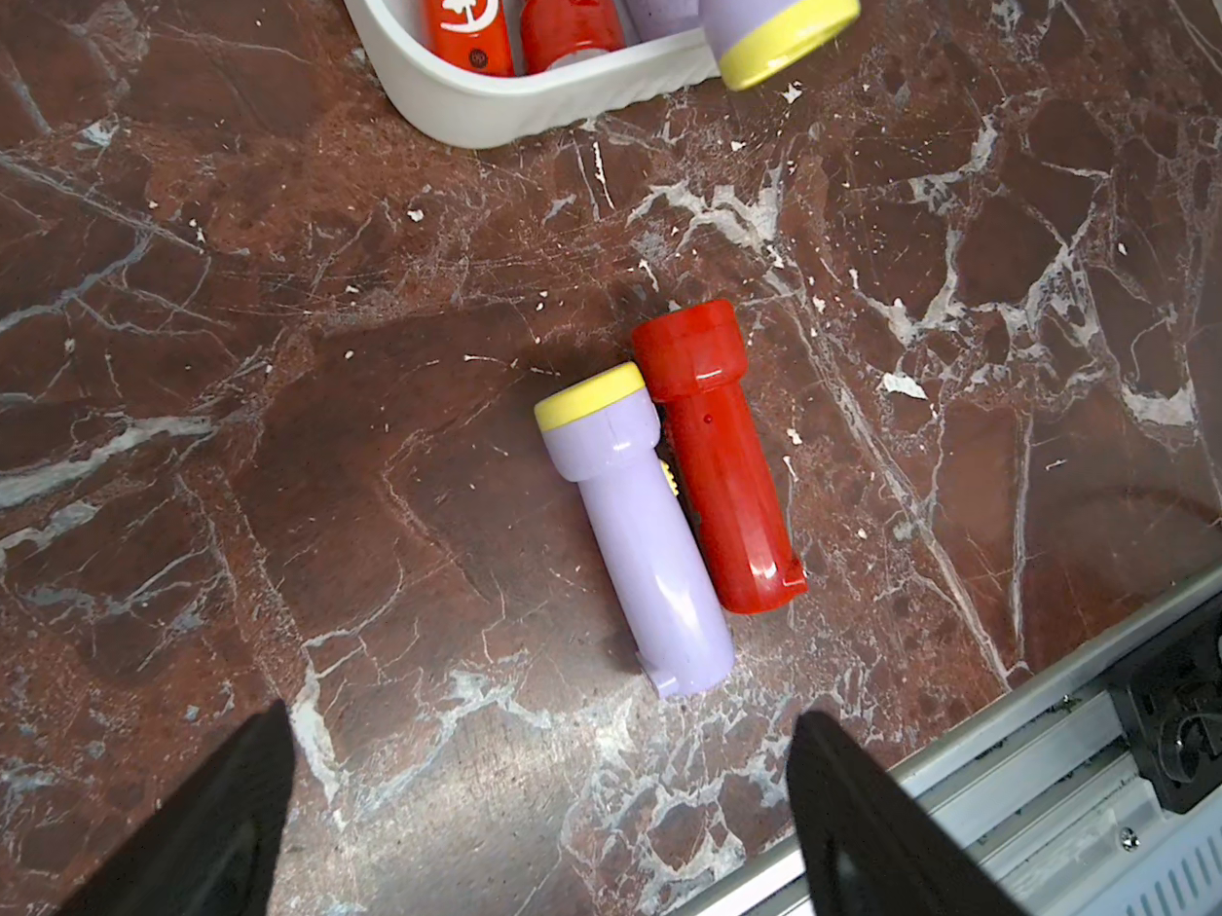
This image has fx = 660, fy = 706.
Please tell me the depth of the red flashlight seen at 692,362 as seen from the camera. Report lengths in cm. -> About 26.6 centimeters from the camera.
